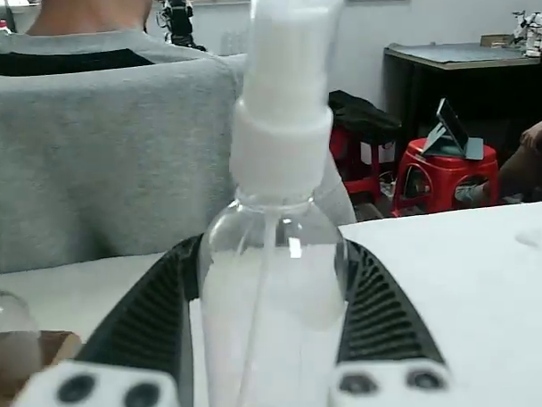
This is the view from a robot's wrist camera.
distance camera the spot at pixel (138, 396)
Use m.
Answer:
0.074
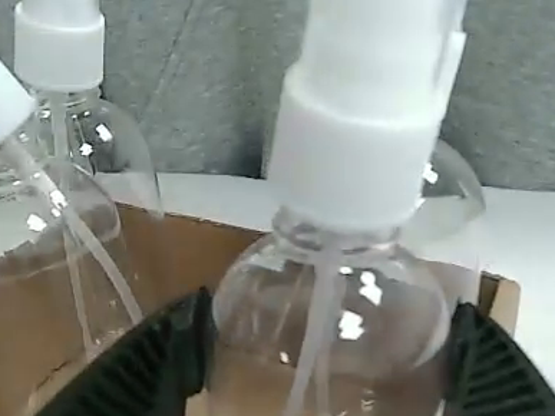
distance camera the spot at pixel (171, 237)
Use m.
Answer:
0.219
